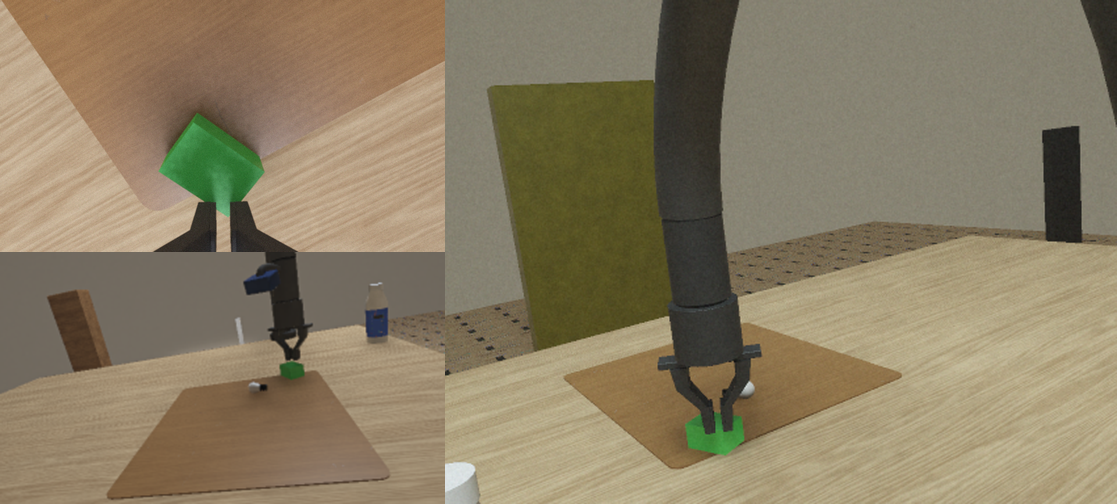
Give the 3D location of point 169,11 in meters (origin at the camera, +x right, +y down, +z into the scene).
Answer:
(-0.026, -0.056, 0.159)

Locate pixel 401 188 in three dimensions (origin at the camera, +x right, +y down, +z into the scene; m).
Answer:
(0.102, 0.035, 0.184)

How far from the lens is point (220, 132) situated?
166 mm

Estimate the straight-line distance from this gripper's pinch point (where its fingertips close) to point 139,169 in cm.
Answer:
5.5

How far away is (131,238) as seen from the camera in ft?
0.63

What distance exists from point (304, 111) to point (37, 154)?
0.485ft

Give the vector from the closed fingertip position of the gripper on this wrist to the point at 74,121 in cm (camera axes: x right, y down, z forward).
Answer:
(-8.0, -4.7, 1.7)

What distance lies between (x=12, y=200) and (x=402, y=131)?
0.728 feet

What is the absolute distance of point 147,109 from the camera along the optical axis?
0.560 ft

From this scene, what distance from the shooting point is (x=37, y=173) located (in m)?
0.18

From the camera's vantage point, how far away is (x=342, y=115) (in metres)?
0.17

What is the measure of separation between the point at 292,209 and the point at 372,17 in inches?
4.37

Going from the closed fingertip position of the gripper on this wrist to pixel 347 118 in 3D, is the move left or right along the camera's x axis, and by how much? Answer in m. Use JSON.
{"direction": "right", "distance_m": 0.067}

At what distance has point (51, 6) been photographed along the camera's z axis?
0.520 ft

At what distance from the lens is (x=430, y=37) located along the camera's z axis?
162 mm

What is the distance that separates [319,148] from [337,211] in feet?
0.13

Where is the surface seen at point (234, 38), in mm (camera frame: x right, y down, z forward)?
(6, -44, 162)

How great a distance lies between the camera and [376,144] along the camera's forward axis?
178 mm

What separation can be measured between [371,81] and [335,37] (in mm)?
30

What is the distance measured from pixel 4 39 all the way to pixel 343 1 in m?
0.17

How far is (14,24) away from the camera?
0.16m
